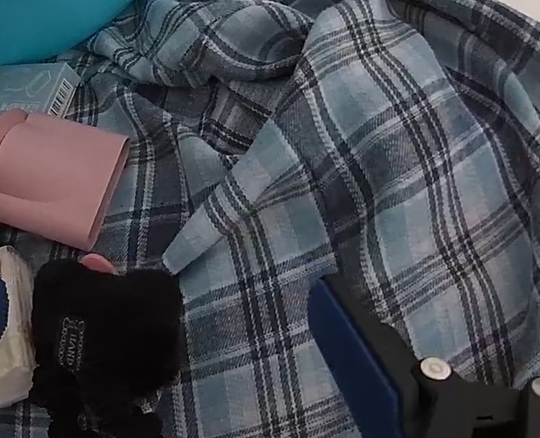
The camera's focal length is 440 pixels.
point (x=270, y=66) or point (x=447, y=323) farther away = point (x=270, y=66)
Distance (point (x=328, y=124), point (x=500, y=228)) (centimetres) = 9.0
point (x=317, y=289) depth value (centimetres) = 11.6
estimated depth of point (x=260, y=58) (centimetres) = 20.5
point (x=146, y=261) depth value (centimetres) = 19.4
